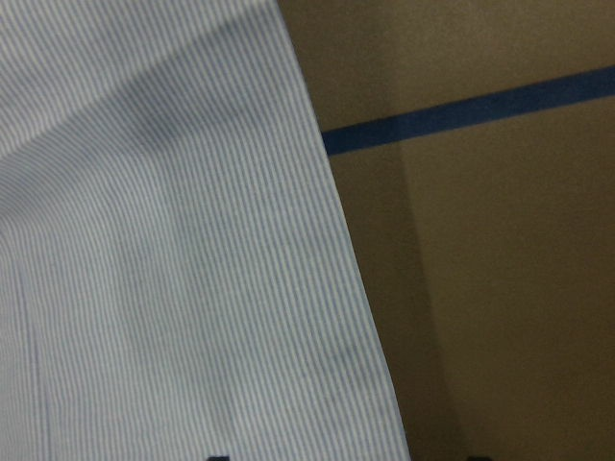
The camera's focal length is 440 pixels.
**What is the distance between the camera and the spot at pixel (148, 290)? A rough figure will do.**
Its depth is about 19 cm.

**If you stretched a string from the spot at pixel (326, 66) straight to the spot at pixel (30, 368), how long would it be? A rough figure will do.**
It's about 19 cm.

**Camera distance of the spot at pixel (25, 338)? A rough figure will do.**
Its depth is about 20 cm.

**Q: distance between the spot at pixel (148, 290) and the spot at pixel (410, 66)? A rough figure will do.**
About 14 cm.

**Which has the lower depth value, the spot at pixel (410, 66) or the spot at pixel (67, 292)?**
The closer one is the spot at pixel (410, 66).

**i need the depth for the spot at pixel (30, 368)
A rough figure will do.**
20 cm from the camera.

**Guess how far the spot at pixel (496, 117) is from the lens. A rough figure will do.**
The depth is 16 cm.

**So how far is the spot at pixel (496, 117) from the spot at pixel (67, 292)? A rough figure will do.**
About 19 cm.

